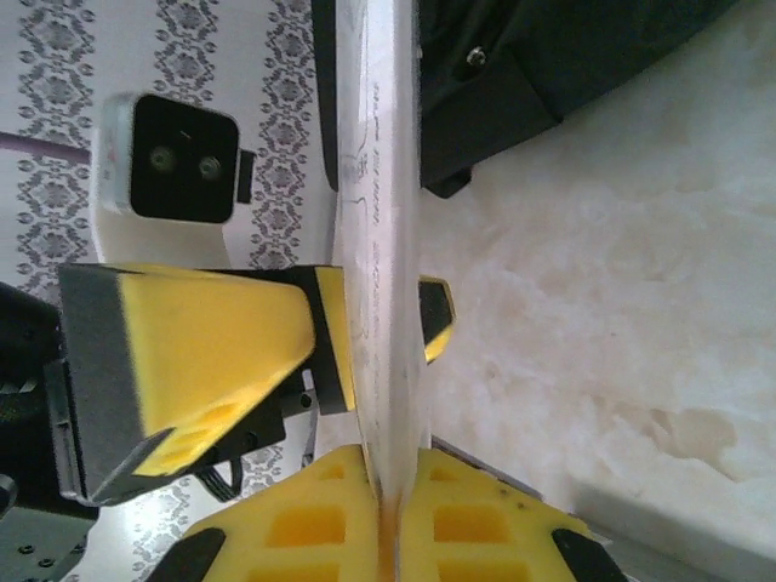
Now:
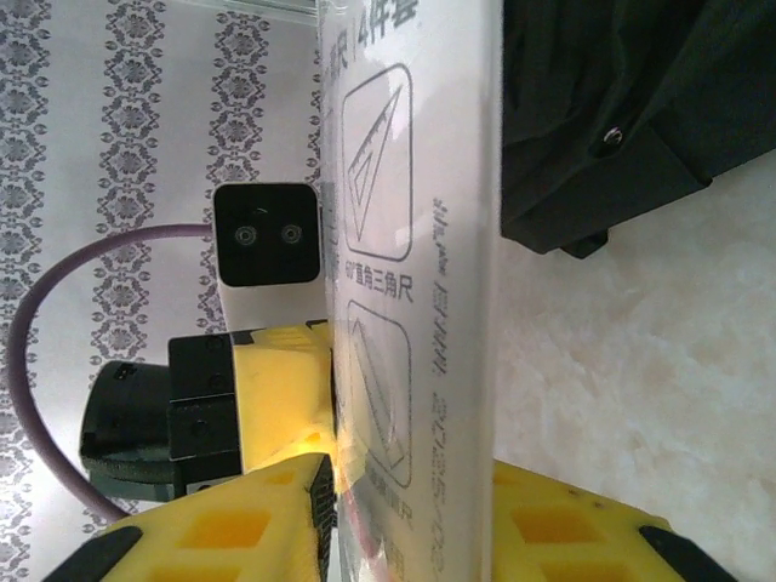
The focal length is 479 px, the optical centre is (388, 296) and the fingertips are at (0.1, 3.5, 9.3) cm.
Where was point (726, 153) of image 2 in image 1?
[577, 89]
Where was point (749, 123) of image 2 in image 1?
[597, 57]
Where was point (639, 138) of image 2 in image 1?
[499, 64]
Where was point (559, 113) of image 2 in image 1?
[427, 28]
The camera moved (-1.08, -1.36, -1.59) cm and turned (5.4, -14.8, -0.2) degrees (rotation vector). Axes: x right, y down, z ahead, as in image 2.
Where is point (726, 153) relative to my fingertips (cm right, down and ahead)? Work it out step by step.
In image 1: (577, 89)
Lens distortion: small
With the camera's turn undone = (577, 89) rotated by (-5.4, 14.8, 0.2) degrees = (730, 115)
Disparity in y = 115 − 153 = -38 px
Pixels from centre = 115 − 296 = -181 px
Depth = (focal length × move down − pixels from centre × move ahead) ÷ disparity = (479 × (-1.36) − (-181) × (-1.59)) ÷ (-38) = (-651.44 − 287.79) ÷ (-38) = -939.23 ÷ (-38) = 24.7 cm
Right of the camera ≈ 17.7 cm
Down from the camera ≈ -7.5 cm
From the fingertips = (right, down, depth) − fingertips = (17.7, -7.5, 24.7) − (0.1, 3.5, 9.3) = (17.6, -11.0, 15.4) cm
Is that point where the fingertips would close? no
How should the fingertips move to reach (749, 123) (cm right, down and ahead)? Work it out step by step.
In image 1: (597, 57)
Lens distortion: small
With the camera's turn undone = (597, 57) rotated by (-5.4, 14.8, 0.2) degrees = (753, 79)
Disparity in y = 79 − 123 = -44 px
Pixels from centre = 79 − 296 = -217 px
Depth = (focal length × move down − pixels from centre × move ahead) ÷ disparity = (479 × (-1.36) − (-217) × (-1.59)) ÷ (-44) = (-651.44 − 345.03) ÷ (-44) = -996.47 ÷ (-44) = 22.6 cm
Right of the camera ≈ 17.3 cm
Down from the camera ≈ -8.3 cm
From the fingertips = (right, down, depth) − fingertips = (17.3, -8.3, 22.6) − (0.1, 3.5, 9.3) = (17.2, -11.8, 13.3) cm
Is that point where the fingertips would close? no
